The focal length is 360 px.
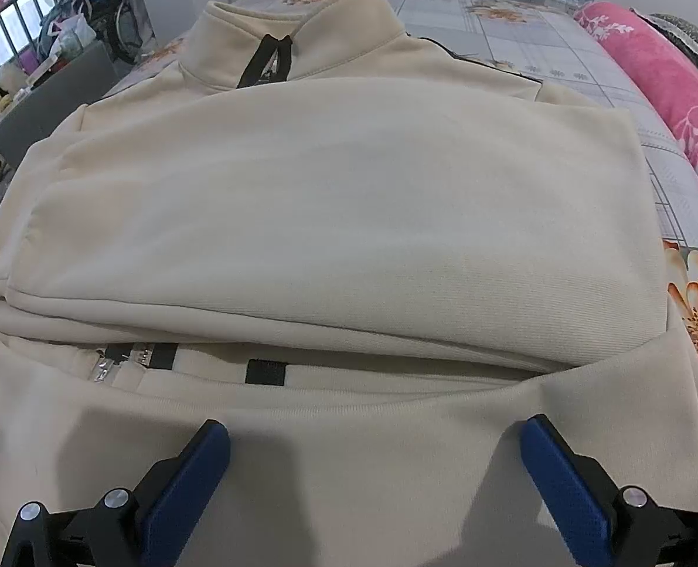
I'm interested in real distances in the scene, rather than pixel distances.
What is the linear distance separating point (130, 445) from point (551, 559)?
14.7cm

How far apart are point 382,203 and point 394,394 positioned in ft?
0.229

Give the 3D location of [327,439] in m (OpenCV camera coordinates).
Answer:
(-0.007, 0.047, 0.103)

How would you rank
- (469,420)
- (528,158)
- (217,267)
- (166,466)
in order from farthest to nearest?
(528,158)
(217,267)
(469,420)
(166,466)

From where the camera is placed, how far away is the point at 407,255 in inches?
4.64

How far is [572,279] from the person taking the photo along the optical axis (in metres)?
0.111

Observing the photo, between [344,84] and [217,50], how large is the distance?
0.129 meters

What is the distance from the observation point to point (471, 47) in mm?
282

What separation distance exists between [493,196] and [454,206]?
0.018 metres

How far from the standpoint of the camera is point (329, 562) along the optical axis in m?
0.084

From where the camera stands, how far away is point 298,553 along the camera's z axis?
0.086m

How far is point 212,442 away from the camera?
0.303 ft

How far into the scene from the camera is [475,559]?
8.0 cm

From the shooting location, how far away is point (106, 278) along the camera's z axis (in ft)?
0.438

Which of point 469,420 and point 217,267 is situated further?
point 217,267

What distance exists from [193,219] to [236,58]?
6.63 inches

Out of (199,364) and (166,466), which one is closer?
(166,466)

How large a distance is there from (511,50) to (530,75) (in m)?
0.065

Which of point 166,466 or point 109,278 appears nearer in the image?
point 166,466

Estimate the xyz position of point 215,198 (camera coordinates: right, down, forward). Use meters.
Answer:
(-0.062, -0.041, 0.158)

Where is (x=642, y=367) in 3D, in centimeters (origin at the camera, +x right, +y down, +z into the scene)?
(10.3, 2.7, 9.3)

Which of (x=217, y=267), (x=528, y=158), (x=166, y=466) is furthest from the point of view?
(x=528, y=158)

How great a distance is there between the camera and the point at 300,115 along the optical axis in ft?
0.582
